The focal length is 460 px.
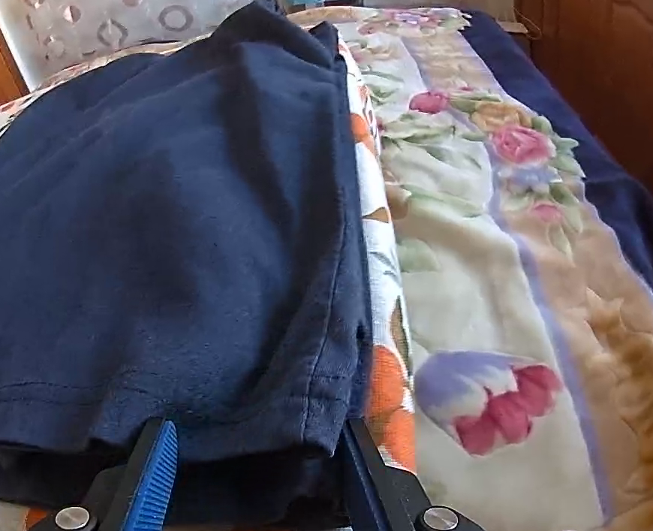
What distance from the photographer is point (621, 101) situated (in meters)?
1.259

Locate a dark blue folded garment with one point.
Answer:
(139,268)

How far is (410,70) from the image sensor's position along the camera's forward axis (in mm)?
989

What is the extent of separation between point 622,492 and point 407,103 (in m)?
0.741

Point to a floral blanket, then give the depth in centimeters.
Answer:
[560, 328], 46.0 centimeters

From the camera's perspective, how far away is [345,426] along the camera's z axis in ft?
0.347

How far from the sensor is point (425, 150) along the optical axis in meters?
0.718

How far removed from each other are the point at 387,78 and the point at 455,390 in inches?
29.61

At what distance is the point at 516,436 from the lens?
37.0cm

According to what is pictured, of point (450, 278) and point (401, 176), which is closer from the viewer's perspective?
point (450, 278)

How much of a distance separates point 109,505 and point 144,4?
2329 mm

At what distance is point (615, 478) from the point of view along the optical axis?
325 millimetres

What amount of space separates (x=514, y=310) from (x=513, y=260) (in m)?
0.077

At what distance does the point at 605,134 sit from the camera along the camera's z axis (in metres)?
1.412

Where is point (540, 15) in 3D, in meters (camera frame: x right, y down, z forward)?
(0.945, -1.072, 1.662)

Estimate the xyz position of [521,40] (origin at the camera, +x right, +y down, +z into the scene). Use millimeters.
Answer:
(897, -1012, 1816)

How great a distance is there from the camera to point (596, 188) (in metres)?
0.618
